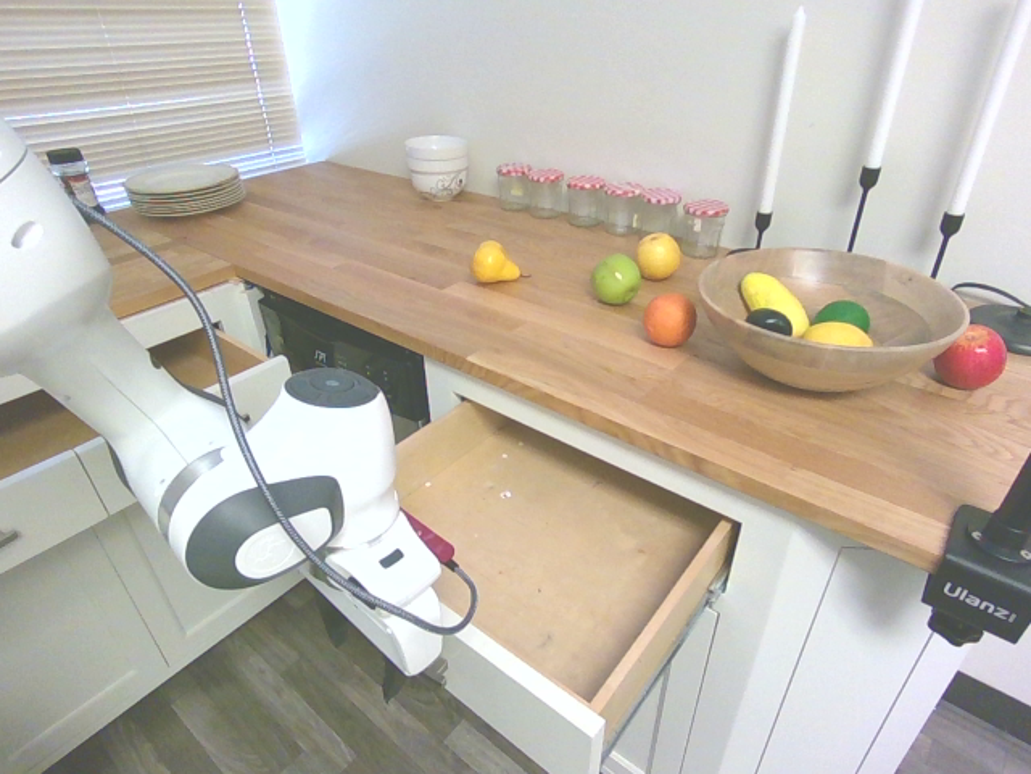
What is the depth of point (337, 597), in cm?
58.7
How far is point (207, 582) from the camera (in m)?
0.422
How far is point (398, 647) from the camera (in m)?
0.513
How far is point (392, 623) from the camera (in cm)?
50.4
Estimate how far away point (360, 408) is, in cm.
46.0
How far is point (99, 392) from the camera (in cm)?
42.6
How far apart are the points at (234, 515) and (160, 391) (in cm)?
12.5
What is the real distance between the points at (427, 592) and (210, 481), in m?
0.203
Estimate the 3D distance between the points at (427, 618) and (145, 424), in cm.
26.6
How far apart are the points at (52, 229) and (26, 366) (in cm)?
7.5
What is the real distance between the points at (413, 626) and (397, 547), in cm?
6.5
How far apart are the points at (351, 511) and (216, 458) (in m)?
0.108
